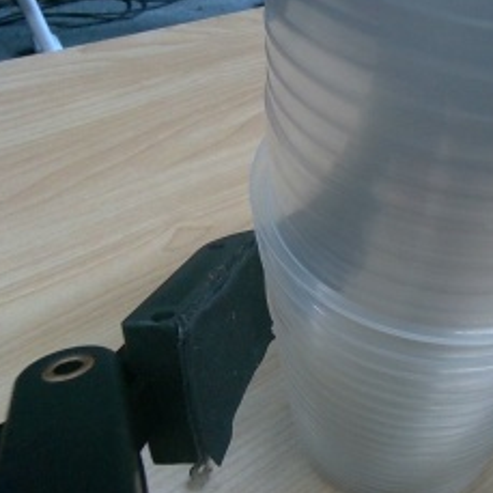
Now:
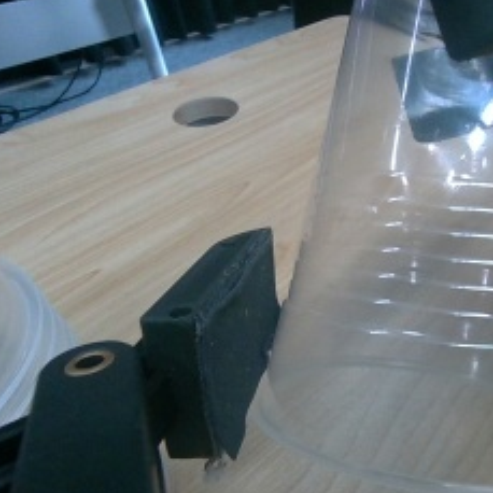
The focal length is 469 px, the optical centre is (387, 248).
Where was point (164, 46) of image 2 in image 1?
out of view
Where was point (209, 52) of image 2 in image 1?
out of view
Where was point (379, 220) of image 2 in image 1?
moved
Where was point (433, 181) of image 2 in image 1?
moved
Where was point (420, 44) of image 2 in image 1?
out of view
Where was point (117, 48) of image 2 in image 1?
out of view
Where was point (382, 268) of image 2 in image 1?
moved
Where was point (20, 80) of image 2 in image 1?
out of view
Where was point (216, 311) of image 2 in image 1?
on the gripper
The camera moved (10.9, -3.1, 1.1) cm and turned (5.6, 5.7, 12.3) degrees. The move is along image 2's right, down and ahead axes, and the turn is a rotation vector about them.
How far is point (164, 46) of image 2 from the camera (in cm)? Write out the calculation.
In image 1: out of view, so can't triangulate
Estimated depth ≈ 206.2 cm
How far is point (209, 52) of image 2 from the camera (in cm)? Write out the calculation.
In image 1: out of view, so can't triangulate
Estimated depth ≈ 201.6 cm
